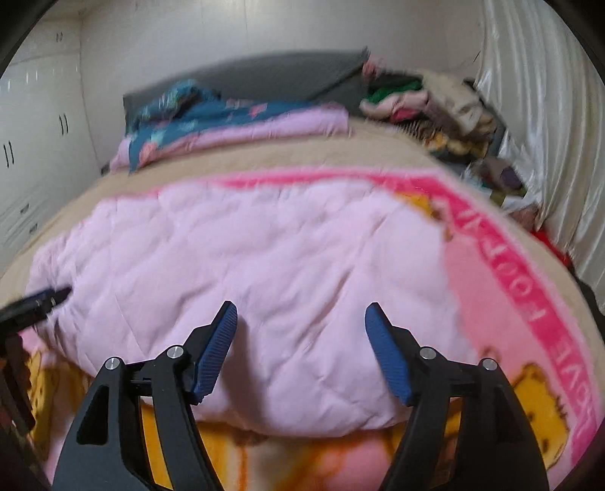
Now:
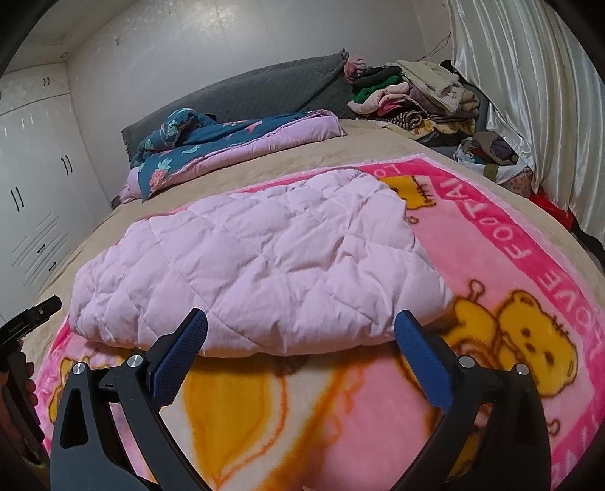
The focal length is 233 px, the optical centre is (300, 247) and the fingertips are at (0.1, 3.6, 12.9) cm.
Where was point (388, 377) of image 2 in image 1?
[371, 463]
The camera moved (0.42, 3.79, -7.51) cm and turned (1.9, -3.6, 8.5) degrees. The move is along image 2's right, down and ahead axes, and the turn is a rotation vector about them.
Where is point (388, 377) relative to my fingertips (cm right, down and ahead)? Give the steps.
In image 1: (371, 463)
Lens distortion: too large to triangulate
Estimated depth ~ 17.3 cm
Right of the camera ~ 7.8 cm
Down from the camera ~ 11.5 cm
Offset = (right, down, depth) - fingertips = (7.8, 11.5, 17.3) - (0.1, 3.6, 12.9) = (7.7, 7.9, 4.4) cm
Is that point where the fingertips would close? no
